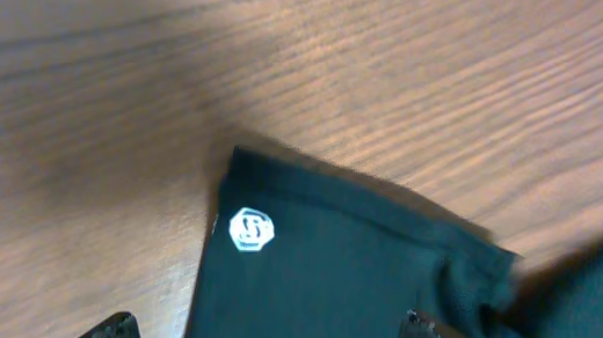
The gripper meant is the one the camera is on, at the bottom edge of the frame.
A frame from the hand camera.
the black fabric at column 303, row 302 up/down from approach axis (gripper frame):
Down 5.1 cm.
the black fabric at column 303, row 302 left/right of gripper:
Right.
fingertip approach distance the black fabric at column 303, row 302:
6.7 cm.
